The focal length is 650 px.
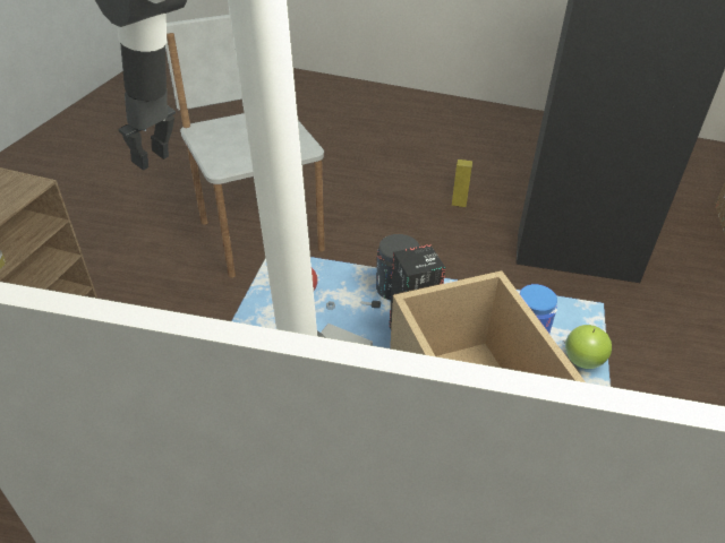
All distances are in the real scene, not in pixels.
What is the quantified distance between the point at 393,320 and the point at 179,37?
1667mm

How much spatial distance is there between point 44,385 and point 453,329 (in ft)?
2.429

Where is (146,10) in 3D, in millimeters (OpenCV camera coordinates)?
(-247, -300, 757)

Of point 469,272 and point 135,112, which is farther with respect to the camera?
point 469,272

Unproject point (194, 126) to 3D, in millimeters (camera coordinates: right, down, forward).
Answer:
(-644, -558, 2518)

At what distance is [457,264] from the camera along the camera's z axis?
263.0cm

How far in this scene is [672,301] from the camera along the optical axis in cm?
247.6

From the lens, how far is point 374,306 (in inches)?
50.27

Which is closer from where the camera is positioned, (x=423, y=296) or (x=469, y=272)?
(x=423, y=296)

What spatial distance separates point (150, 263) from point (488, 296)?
6.010 ft

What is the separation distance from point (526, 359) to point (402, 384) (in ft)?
2.202

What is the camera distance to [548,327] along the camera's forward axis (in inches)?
45.25

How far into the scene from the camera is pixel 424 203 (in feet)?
9.694

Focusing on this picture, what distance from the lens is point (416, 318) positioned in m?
1.093

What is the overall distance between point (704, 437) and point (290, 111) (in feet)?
1.689

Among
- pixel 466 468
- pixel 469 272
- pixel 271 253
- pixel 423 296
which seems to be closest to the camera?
pixel 466 468

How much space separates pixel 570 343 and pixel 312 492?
0.720 metres

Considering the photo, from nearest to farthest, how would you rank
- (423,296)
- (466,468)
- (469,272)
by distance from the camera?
(466,468)
(423,296)
(469,272)

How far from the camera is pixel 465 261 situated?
2642mm

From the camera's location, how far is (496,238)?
2.765m

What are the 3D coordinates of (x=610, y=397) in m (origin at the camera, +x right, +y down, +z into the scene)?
(0.162, 0.083, 0.416)

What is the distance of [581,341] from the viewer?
3.688 feet
